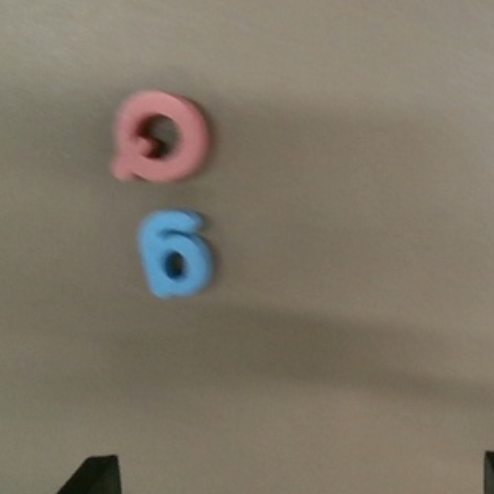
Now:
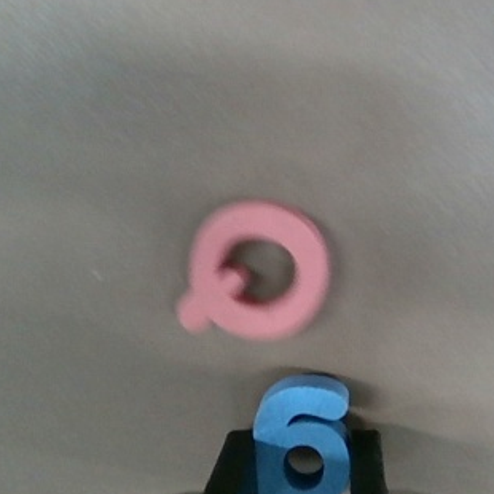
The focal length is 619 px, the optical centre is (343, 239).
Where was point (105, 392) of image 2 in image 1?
[78, 234]
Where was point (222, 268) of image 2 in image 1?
[135, 137]
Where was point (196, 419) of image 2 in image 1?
[137, 248]
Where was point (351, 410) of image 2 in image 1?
[235, 232]
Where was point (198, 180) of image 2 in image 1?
[118, 84]
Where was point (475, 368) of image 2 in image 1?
[313, 194]
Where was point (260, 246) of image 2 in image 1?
[161, 123]
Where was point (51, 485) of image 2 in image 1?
[52, 303]
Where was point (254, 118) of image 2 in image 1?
[147, 38]
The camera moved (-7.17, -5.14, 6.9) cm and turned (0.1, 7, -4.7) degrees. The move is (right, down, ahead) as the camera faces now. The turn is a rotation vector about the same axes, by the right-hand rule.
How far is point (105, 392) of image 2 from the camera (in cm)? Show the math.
In image 1: (78, 234)
Lens distortion: small
Corrected for the turn = (78, 234) rotated by (-0.1, -7, 4.7) degrees = (-15, 208)
Shift in y = 208 − 392 = -184 px
Pixels from centre = 208 − 239 = -31 px
Depth = (focal length × move down − pixels from centre × move ahead) ÷ shift = (619 × (-5.14) − (-31) × 6.9) ÷ (-184) = (-3181.66 − (-213.9)) ÷ (-184) = -2967.76 ÷ (-184) = 16.1 cm
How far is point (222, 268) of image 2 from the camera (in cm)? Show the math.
In image 1: (135, 137)
Lens distortion: small
Corrected for the turn = (135, 137) rotated by (-0.1, -7, 4.7) degrees = (57, 112)
Shift in x = 57 − 222 = -165 px
Pixels from centre = 57 − 343 = -286 px
Depth = (focal length × move right − pixels from centre × move ahead) ÷ shift = (619 × (-7.17) − (-286) × 6.9) ÷ (-165) = (-4438.23 − (-1973.4)) ÷ (-165) = -2464.83 ÷ (-165) = 14.9 cm
